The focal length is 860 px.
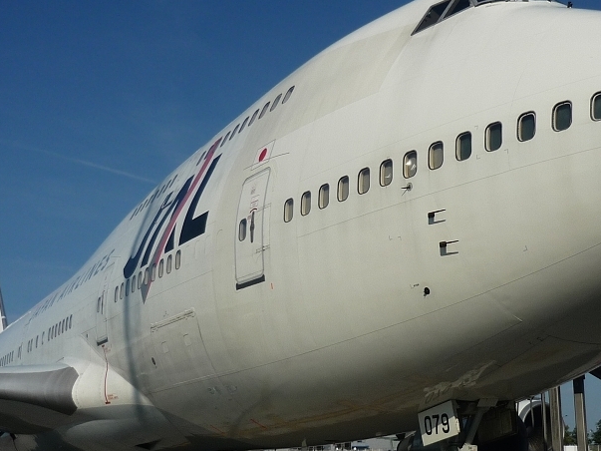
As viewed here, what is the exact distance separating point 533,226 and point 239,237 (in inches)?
167

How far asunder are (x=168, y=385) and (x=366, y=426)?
342 centimetres

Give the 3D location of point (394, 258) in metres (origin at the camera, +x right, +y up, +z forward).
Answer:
(0.84, -0.30, 7.68)

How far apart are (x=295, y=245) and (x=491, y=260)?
254cm

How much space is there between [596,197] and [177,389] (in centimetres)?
720

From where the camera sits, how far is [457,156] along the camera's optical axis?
23.8 ft

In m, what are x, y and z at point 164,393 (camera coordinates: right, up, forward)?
(-1.92, -2.39, 12.30)

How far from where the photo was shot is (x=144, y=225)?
48.5ft

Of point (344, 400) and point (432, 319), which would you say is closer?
point (432, 319)

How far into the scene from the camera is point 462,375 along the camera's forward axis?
7.89 meters

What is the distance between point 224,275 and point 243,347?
93 centimetres

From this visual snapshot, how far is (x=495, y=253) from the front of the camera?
6.91 m

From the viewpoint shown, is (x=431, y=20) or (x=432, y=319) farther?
(x=431, y=20)

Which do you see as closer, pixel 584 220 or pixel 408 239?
pixel 584 220

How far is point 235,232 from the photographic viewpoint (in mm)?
10179

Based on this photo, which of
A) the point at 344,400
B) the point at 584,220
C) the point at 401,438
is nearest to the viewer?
the point at 584,220

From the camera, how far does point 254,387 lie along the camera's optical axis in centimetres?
996

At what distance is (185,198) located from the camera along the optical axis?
1271cm

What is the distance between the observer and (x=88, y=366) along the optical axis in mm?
15095

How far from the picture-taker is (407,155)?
7730 millimetres

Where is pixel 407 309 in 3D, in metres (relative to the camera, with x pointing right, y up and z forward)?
(0.95, -0.75, 7.61)

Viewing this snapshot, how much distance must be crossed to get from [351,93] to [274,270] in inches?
80.5

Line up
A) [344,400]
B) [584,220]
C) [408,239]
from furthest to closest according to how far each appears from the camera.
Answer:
[344,400] > [408,239] > [584,220]
